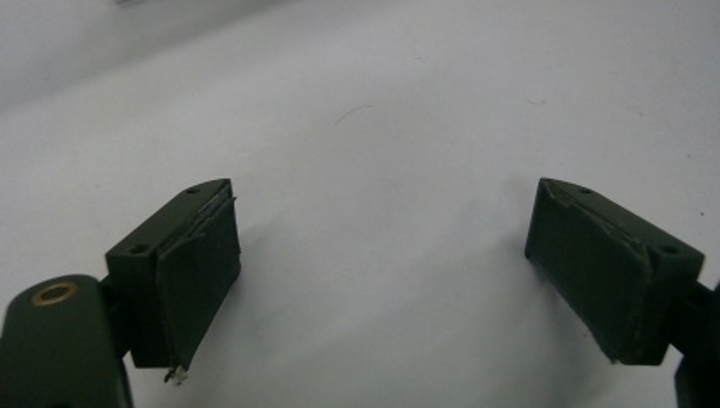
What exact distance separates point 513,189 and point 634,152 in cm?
4.3

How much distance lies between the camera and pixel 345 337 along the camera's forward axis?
96mm

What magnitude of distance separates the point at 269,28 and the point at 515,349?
0.144 metres

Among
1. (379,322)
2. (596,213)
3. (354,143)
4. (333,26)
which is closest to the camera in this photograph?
(596,213)

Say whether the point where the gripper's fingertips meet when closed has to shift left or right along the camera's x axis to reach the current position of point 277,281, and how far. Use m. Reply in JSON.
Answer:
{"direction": "left", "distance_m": 0.033}

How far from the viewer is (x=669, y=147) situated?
0.118 m

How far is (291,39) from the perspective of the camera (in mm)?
145

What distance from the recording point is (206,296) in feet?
0.258

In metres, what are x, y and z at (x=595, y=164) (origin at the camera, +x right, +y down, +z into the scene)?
(0.075, -0.013, 0.116)

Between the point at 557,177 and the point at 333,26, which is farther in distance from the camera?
the point at 333,26

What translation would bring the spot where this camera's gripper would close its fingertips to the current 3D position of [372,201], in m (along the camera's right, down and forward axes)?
(-0.006, -0.003, 0.002)

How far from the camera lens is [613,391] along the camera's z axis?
0.290 ft

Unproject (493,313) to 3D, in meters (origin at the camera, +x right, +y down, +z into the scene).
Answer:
(0.035, 0.029, 0.098)

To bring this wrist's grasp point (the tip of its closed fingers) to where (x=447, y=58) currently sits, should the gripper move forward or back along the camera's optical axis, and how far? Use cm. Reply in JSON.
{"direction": "forward", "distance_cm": 2.7}

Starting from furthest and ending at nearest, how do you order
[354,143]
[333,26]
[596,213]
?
[333,26]
[354,143]
[596,213]

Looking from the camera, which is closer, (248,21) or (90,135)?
(90,135)

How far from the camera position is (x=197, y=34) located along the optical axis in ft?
0.488

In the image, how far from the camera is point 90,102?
0.442 feet

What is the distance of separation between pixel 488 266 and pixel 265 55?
0.111 meters

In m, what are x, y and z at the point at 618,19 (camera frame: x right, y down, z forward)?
(0.102, -0.073, 0.144)

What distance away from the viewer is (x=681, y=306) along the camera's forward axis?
0.205ft

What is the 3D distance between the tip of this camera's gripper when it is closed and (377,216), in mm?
5

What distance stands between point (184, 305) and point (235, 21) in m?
0.126

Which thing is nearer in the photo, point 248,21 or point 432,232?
point 432,232

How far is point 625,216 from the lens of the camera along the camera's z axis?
0.243ft

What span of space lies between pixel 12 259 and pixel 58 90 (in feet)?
0.218

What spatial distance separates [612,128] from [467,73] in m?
0.051
